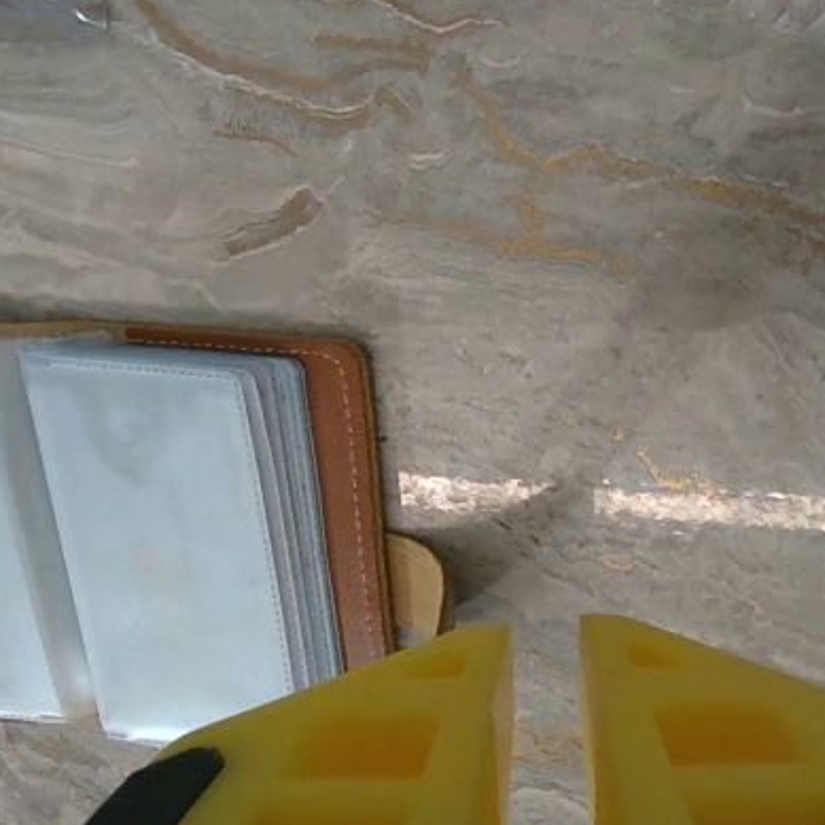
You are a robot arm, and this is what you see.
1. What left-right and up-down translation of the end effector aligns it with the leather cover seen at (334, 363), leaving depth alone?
4.0 cm left, 0.1 cm up.
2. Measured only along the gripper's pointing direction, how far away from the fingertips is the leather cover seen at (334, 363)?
About 7.2 cm.
